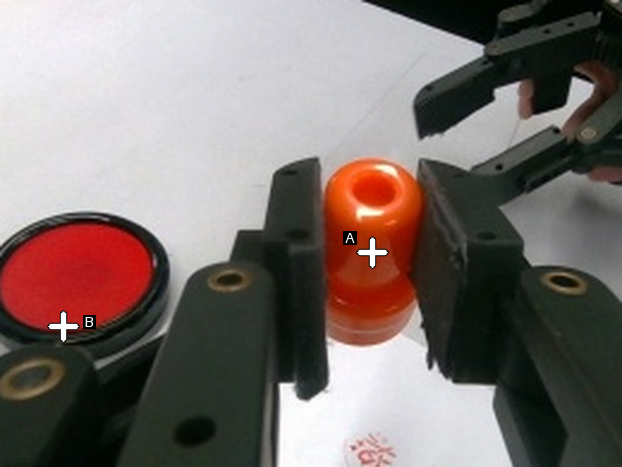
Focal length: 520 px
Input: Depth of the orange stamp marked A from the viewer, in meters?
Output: Depth: 0.104 metres.
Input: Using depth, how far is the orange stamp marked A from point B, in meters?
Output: They're about 0.135 metres apart.
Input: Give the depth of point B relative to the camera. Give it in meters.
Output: About 0.188 metres from the camera.
